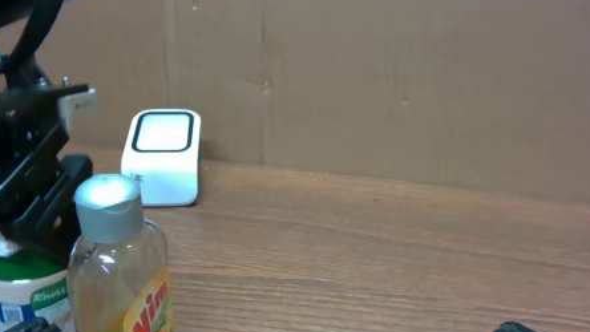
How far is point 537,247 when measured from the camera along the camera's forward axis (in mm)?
474

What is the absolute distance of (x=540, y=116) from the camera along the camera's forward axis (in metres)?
0.556

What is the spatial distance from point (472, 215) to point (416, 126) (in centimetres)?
13.9

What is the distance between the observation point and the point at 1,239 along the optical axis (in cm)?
24.1

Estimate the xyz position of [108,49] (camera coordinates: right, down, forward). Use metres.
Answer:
(-0.279, -0.173, 0.641)

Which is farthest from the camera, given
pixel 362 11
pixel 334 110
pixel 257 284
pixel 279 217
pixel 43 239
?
pixel 334 110

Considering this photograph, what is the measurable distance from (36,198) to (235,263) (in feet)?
0.722

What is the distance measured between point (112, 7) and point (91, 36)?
0.059 meters

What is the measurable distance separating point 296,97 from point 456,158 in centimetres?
23.5

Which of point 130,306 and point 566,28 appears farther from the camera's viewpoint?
point 566,28

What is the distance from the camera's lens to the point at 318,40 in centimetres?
57.6

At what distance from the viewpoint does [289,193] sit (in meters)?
0.572

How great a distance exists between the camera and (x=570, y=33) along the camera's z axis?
0.516m

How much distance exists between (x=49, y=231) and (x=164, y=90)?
1.435ft

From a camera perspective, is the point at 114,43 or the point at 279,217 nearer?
the point at 279,217

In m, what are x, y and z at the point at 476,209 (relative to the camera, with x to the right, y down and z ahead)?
(0.230, 0.055, 0.550)

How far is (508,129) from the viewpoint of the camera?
1.869 ft

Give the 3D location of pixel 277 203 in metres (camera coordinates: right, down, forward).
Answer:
(-0.023, 0.048, 0.543)

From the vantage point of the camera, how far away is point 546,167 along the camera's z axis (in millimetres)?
578

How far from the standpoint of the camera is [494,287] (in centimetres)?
40.6

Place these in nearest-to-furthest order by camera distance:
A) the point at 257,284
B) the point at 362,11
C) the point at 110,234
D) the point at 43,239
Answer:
the point at 110,234
the point at 43,239
the point at 257,284
the point at 362,11

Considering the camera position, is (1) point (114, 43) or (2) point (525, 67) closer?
(2) point (525, 67)

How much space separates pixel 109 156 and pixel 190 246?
0.988 feet
